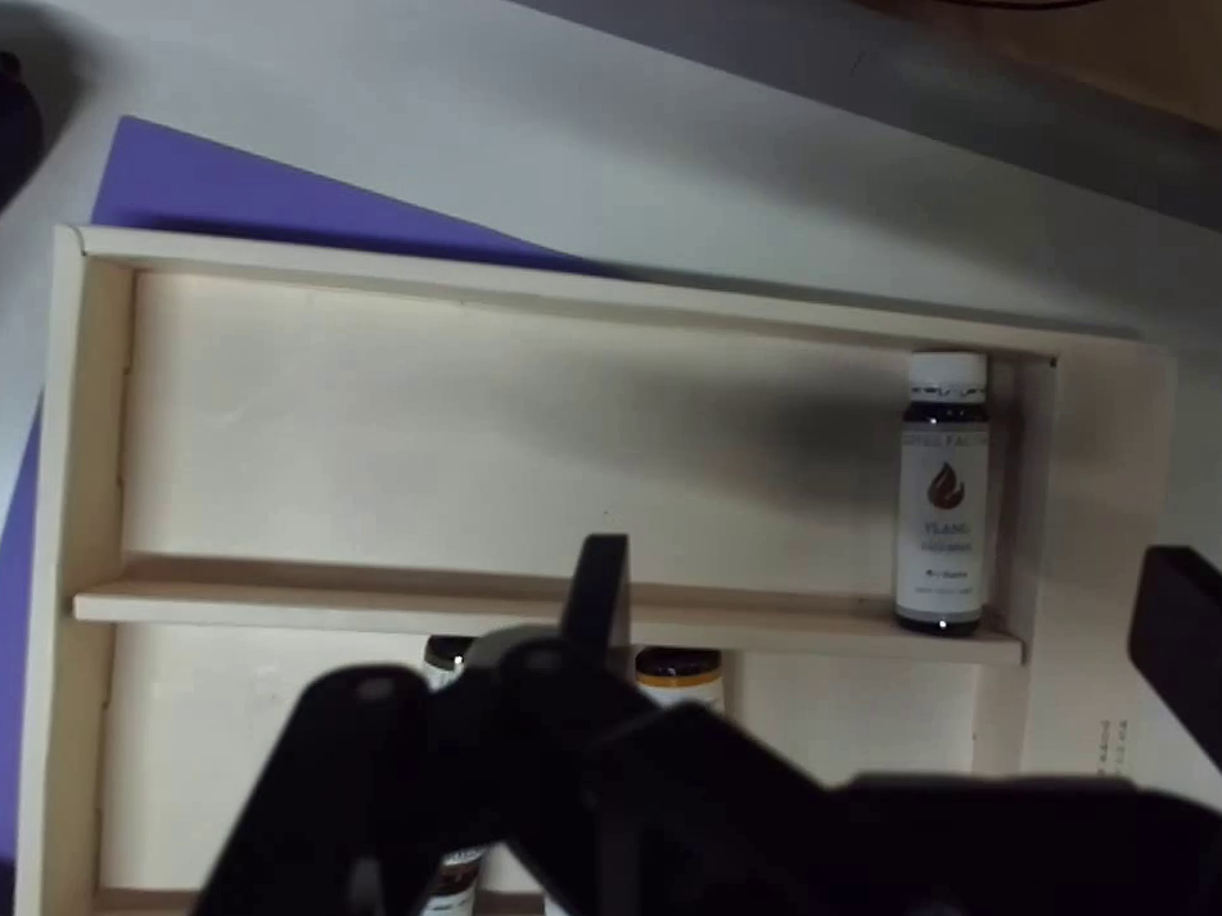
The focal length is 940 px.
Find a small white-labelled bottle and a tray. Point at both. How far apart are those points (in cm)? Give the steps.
Small white-labelled bottle: pixel (945, 515), depth ≈ 26.8 cm
Tray: pixel (52, 538), depth ≈ 21.9 cm
Offset across the image ≈ 21.9 cm
Depth offset = 26.8 - 21.9 = 4.9 cm
Total distance = √(offset across the image² + depth offset²) = √(21.9² + 4.9²) = 22.4 cm
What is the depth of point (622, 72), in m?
0.26
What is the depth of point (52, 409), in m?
0.22
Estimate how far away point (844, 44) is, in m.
0.27
